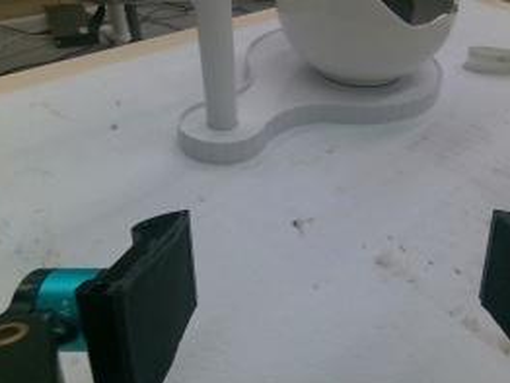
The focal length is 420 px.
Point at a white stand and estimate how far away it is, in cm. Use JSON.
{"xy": [291, 100], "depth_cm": 30.9}
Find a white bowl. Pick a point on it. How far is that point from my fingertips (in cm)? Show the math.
Where the fingertips would meet: at (338, 261), depth ≈ 11.4 cm
White bowl: at (351, 37), depth ≈ 28.2 cm
Ahead = object depth - fingertip depth = 28.2 - 11.4 = 16.8 cm
Right of the fingertips ≈ 2.3 cm
Down from the fingertips ≈ -13.9 cm
Distance = √(ahead² + right² + down²) = √(16.8² + 2.3² + (-13.9)²) = 21.9 cm
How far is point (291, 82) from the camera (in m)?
0.329
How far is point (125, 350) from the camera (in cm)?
7.2
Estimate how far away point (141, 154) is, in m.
0.273
